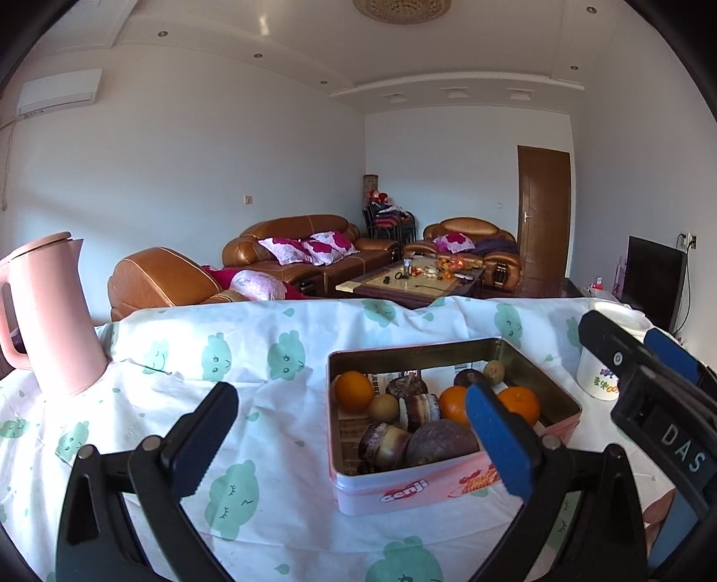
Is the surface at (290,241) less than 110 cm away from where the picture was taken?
No

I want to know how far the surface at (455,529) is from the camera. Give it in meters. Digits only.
0.123

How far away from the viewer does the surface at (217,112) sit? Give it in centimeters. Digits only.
199.4

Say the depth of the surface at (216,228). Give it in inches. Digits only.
93.6

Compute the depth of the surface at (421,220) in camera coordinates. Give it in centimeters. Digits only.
422.8

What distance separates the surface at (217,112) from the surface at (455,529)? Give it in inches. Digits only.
123.4

